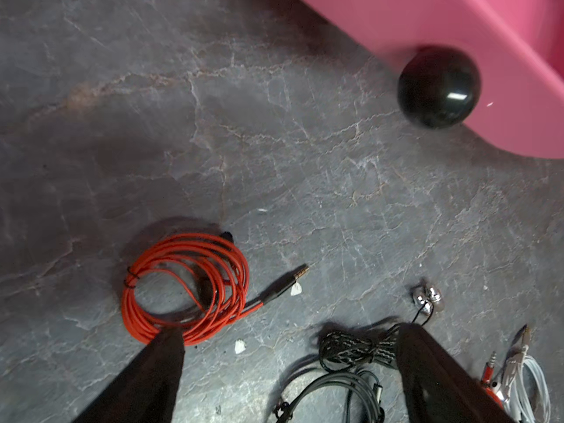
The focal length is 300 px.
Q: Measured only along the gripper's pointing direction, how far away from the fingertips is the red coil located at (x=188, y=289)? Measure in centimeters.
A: 6.1 cm.
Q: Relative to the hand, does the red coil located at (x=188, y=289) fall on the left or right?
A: Left.
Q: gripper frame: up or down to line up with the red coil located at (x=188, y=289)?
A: Down.
